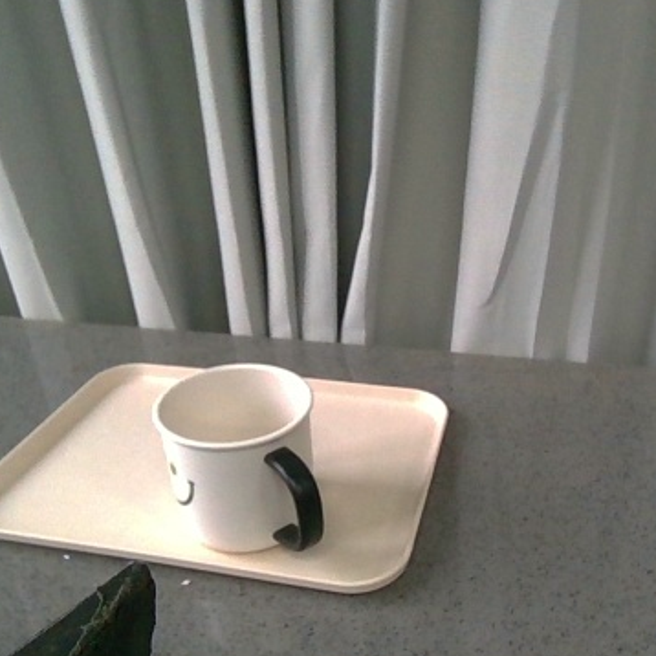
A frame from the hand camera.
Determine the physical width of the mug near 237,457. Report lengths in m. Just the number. 0.082
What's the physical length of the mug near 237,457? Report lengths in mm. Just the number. 120
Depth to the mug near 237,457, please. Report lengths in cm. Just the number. 40.2
